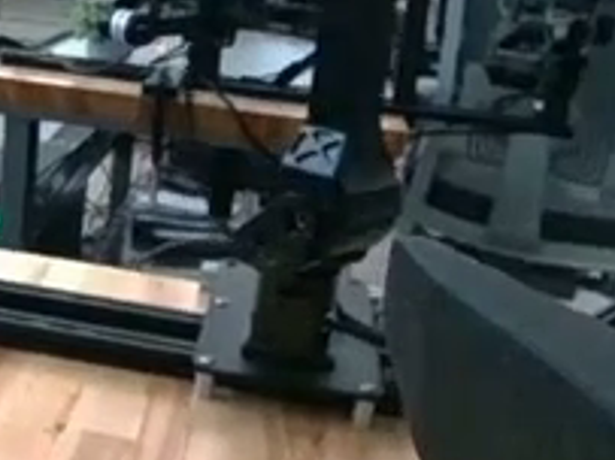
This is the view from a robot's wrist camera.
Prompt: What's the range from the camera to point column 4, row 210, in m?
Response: Close to 1.788 metres.

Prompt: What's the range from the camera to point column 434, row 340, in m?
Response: Close to 0.097 metres.

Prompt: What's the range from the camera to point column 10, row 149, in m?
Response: Close to 1.728 metres.

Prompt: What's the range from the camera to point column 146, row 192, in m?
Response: Close to 2.800 metres.

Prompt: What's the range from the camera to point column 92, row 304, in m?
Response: Close to 0.740 metres.

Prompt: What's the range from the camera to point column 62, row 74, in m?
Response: Close to 1.720 metres.

